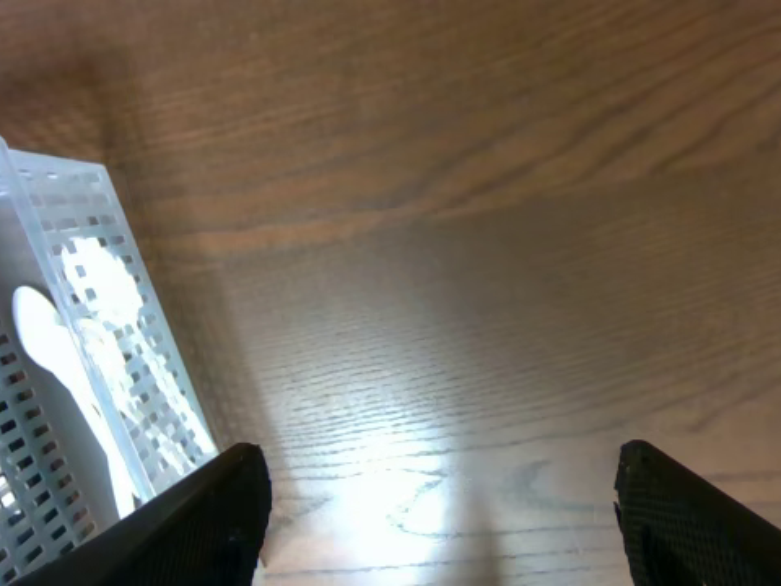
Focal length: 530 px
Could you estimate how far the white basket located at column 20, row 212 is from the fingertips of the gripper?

27.3 cm.

